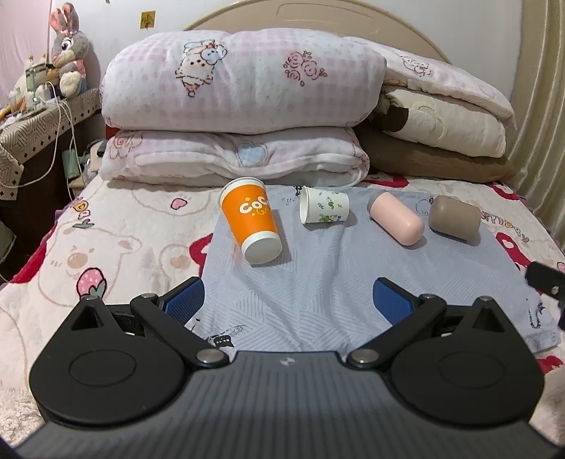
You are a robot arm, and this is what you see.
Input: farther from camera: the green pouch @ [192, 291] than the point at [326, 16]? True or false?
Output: I can't spot any green pouch.
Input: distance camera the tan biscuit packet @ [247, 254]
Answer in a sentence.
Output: I can't answer that: there isn't a tan biscuit packet in the photo.
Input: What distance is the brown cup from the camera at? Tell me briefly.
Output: About 45.2 centimeters.
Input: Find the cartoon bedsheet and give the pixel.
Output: [117, 240]
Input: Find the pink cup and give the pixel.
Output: [396, 219]
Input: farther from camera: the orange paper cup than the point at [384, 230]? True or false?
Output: False
